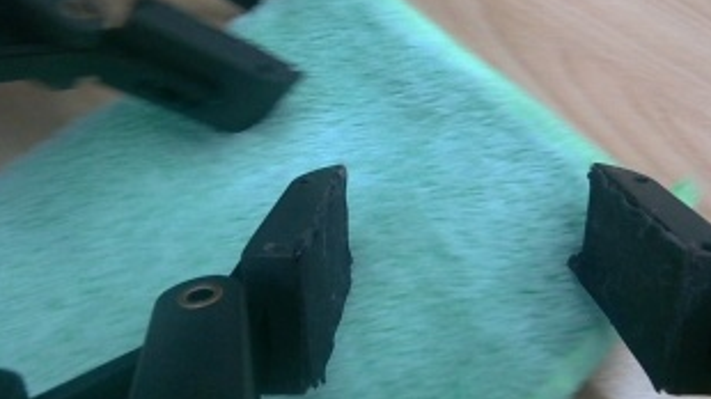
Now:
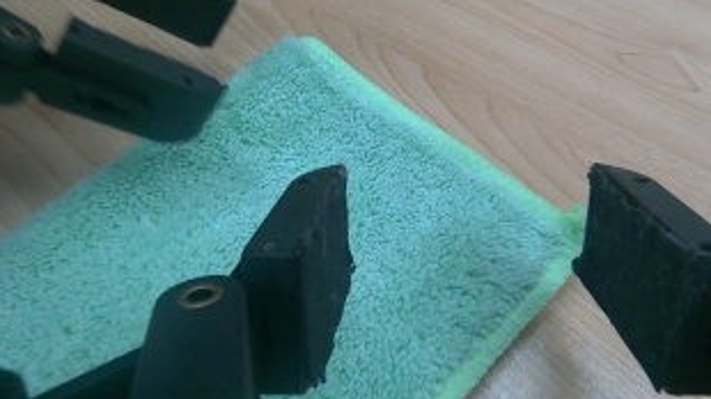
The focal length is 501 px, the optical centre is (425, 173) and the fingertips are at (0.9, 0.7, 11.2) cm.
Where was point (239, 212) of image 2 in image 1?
[263, 171]
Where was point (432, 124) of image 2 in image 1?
[500, 75]
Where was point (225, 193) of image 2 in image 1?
[248, 148]
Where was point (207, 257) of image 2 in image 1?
[225, 227]
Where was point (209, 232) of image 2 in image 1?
[228, 195]
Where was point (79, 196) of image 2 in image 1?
[74, 141]
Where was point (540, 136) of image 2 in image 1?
[626, 97]
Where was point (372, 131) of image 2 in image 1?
[426, 80]
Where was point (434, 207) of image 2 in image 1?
[504, 184]
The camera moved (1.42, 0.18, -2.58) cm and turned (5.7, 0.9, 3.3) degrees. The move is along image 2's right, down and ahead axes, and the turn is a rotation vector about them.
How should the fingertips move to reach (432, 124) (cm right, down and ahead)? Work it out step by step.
Same point in image 1: (500, 75)
Lens distortion: small
Without the rotation = (500, 75) rotated by (-5.7, -0.9, -3.3) degrees = (487, 122)
Disparity in x = 487 - 432 = 55 px
Pixels from centre = 487 - 425 = 62 px
Depth = (focal length × move right - pixels from centre × move ahead) / disparity = (501 × 1.42 - 62 × (-2.58)) / 55 = (711.42 - (-159.96)) / 55 = 871.38 / 55 = 15.8 cm
Right of the camera = (x - centre x) × depth / focal length = (432 - 425) × 15.8 / 501 = 0.2 cm
Down from the camera = (y - centre y) × depth / focal length = (124 - 173) × 15.8 / 501 = -1.5 cm
Offset = (right, down, depth) - fingertips = (0.2, -1.5, 15.8) - (0.9, 0.7, 11.2) = (-0.7, -2.2, 4.6) cm
Between the fingers? no
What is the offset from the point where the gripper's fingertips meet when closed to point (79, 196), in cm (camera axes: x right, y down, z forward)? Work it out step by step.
Same point in image 1: (74, 141)
Lens distortion: small
Without the rotation = (74, 141) rotated by (-5.7, -0.9, -3.3) degrees = (62, 212)
Disparity in x = 62 - 79 = -17 px
Pixels from centre = 62 - 425 = -363 px
Depth = (focal length × move right - pixels from centre × move ahead) / disparity = (501 × 1.42 - (-363) × (-2.58)) / (-17) = (711.42 - 936.54) / (-17) = -225.12 / (-17) = 13.2 cm
Right of the camera = (x - centre x) × depth / focal length = (79 - 425) × 13.2 / 501 = -9.1 cm
Down from the camera = (y - centre y) × depth / focal length = (196 - 173) × 13.2 / 501 = 0.6 cm
Offset = (right, down, depth) - fingertips = (-9.1, 0.6, 13.2) - (0.9, 0.7, 11.2) = (-10.0, -0.1, 2.0) cm
Between the fingers? no
